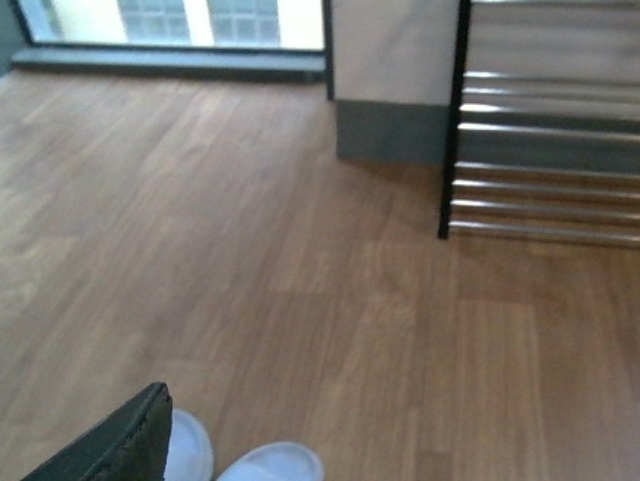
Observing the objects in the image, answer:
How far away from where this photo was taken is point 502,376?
0.703m

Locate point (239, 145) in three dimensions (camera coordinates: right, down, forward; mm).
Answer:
(-163, -194, 1234)

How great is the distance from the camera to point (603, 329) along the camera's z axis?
753mm

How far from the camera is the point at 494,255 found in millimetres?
888

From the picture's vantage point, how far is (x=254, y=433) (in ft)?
2.206

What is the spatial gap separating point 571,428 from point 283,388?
34.2 centimetres

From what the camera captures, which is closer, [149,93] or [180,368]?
[180,368]

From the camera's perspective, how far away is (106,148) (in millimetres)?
1270

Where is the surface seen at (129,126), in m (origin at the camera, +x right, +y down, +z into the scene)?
(-0.418, -0.250, 1.342)

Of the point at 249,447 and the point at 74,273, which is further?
the point at 74,273

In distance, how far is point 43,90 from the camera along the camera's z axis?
1.514 m

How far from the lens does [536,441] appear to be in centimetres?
63.4

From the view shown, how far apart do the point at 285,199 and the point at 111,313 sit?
0.352 metres

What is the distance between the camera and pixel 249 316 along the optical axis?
0.815 metres

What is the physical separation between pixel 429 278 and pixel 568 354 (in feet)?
0.735

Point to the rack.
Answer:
(603, 132)

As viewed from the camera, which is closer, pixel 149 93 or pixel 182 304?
pixel 182 304

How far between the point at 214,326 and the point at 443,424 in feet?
1.095
